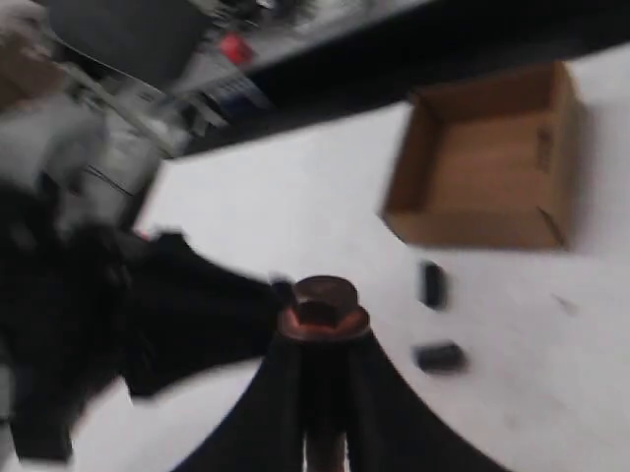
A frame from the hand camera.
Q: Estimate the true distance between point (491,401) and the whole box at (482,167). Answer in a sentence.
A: They're about 16.3 cm apart.
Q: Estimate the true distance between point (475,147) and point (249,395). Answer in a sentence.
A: They're about 32.4 cm apart.
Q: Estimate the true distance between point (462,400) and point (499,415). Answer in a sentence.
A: They're about 2.2 cm apart.
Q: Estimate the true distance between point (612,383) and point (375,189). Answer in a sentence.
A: They're about 20.1 cm apart.
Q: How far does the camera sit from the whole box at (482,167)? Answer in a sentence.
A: Its depth is about 35.8 cm.
